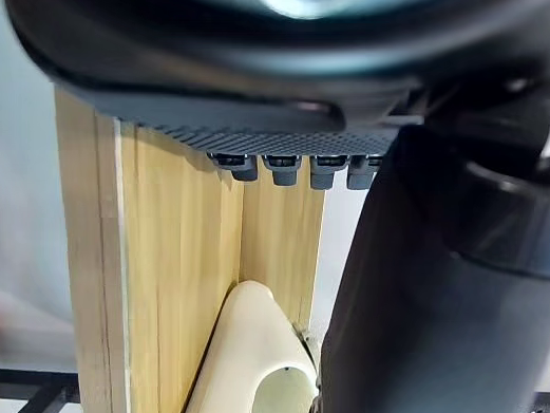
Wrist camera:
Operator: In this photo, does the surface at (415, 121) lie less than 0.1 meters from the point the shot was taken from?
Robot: Yes.
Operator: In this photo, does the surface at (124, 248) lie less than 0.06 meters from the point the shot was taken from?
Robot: No.
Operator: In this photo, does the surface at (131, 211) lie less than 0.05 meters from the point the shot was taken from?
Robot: No.
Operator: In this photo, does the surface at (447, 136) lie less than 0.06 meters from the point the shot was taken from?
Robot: Yes.
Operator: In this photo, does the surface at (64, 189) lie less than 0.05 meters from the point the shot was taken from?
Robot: No.
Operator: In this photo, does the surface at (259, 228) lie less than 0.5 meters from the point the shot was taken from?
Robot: Yes.
